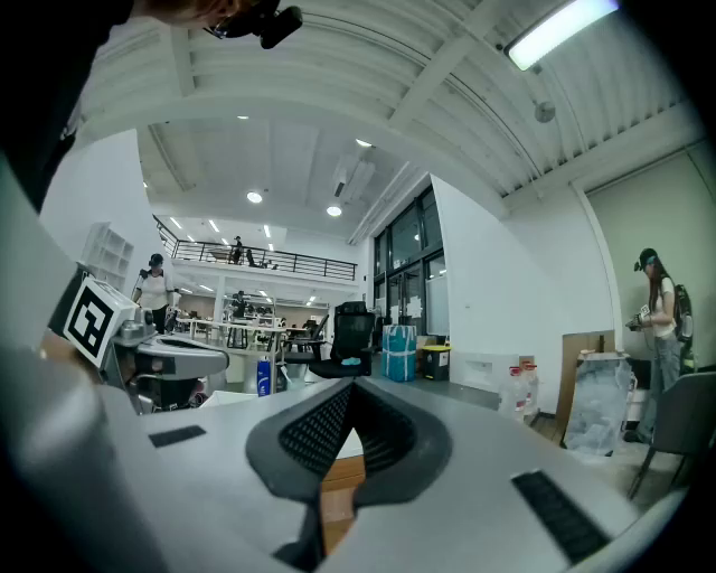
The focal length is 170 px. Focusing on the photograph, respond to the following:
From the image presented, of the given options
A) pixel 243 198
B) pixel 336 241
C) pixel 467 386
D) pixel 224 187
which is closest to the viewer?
pixel 467 386

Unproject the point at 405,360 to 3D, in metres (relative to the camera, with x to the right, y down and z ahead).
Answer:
(0.694, 1.016, 2.395)

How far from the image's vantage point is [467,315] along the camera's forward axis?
2328 millimetres

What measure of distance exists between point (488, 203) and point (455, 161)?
2.374 feet

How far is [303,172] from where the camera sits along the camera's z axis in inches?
163.54

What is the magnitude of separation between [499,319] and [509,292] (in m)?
0.375

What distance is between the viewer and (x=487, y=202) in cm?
165.6

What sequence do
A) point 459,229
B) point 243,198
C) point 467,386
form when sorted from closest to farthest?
point 467,386 → point 459,229 → point 243,198

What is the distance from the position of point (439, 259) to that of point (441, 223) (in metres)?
0.787

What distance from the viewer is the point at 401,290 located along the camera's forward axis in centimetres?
436.5

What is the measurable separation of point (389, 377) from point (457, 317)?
1443 mm

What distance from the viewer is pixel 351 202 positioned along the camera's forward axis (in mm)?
5282

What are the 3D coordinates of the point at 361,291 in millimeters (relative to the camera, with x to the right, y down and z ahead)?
(92, -62, 5987)

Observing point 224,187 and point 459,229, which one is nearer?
point 459,229

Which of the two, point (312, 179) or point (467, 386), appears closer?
point (467, 386)

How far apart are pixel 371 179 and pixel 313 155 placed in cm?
178.3

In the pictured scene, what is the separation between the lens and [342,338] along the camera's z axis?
1842mm

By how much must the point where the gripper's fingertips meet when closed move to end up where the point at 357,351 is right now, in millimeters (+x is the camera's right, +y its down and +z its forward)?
(-13, 564, 1615)

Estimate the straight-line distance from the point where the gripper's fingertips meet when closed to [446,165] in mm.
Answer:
1991

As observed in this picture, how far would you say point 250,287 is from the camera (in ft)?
17.832

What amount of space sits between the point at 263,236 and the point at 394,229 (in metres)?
5.181

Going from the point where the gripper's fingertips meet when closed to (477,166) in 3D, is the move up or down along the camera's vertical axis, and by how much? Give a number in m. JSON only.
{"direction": "up", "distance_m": 1.500}

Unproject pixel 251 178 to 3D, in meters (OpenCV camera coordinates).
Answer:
(-3.278, -3.486, 4.025)

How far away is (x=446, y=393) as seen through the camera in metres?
1.812

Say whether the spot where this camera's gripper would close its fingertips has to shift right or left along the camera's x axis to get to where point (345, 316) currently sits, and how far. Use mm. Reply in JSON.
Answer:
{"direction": "left", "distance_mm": 159}

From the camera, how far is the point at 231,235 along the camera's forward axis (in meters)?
5.918
